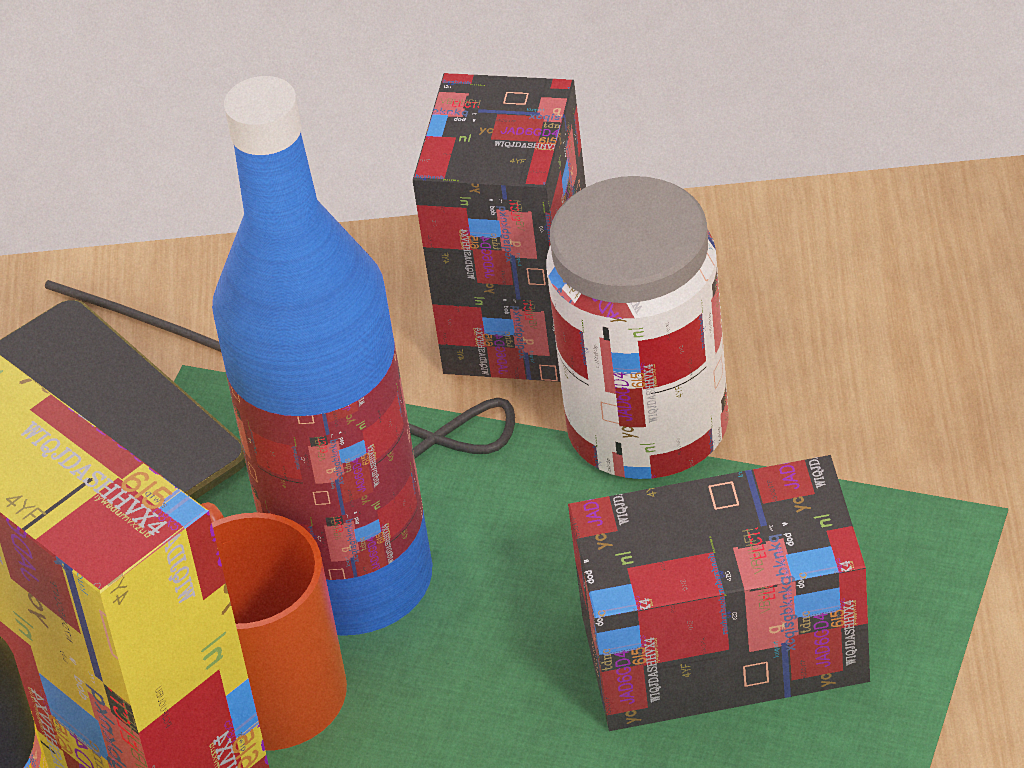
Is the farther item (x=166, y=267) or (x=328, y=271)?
(x=166, y=267)

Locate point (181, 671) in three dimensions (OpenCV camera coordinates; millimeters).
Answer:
(-138, 120, 1505)

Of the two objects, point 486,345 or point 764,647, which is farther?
point 486,345

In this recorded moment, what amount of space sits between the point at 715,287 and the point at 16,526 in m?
0.376

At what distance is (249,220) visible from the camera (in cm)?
153.2

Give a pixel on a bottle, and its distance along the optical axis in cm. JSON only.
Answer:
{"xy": [317, 372], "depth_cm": 155.9}

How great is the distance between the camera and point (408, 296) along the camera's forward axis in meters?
1.838

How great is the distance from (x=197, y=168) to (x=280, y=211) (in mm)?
1428

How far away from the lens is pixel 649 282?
1.638m

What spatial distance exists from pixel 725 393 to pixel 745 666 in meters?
0.170

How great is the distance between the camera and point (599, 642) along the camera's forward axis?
1.585 meters

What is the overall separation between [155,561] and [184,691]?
3.21 inches

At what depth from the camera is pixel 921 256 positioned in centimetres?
182.3

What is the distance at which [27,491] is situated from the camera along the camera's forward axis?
1481mm

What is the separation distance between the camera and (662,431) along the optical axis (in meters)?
1.705

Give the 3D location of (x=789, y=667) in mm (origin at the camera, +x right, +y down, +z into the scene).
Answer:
(124, 127, 1619)

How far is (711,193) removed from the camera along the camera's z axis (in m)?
1.869

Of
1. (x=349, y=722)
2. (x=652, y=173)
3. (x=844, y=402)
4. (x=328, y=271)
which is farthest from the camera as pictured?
(x=652, y=173)
